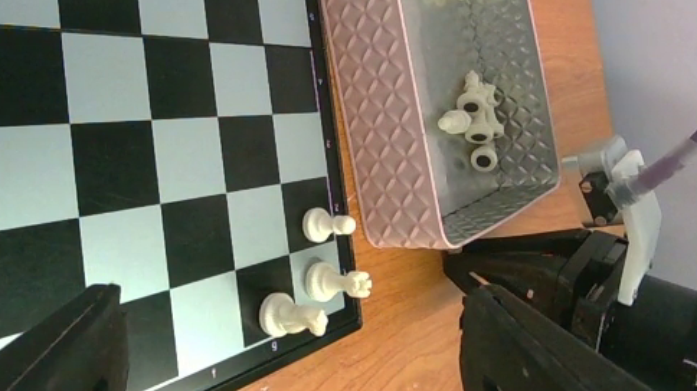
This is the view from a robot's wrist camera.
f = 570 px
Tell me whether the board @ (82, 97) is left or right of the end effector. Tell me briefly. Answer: Measured against the claw, the board @ (82, 97) lies left.
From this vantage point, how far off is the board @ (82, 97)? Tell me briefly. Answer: Looking through the camera, the board @ (82, 97) is about 194 mm away.
